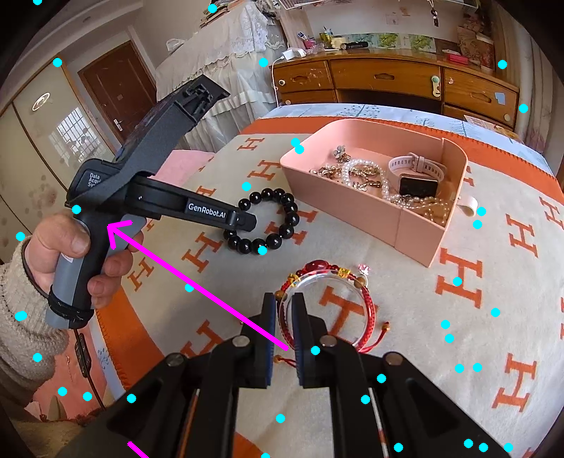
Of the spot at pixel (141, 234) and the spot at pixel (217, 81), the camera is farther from the spot at pixel (217, 81).
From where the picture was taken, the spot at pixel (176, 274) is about 0.23 metres away.
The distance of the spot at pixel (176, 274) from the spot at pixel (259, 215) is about 0.12 metres.
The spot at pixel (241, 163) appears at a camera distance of 0.34 metres.
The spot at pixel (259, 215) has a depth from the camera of 0.25 metres.
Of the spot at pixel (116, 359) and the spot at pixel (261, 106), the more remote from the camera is the spot at pixel (261, 106).
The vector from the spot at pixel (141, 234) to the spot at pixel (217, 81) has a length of 1.34 metres.
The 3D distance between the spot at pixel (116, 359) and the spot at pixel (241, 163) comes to 0.35 metres.
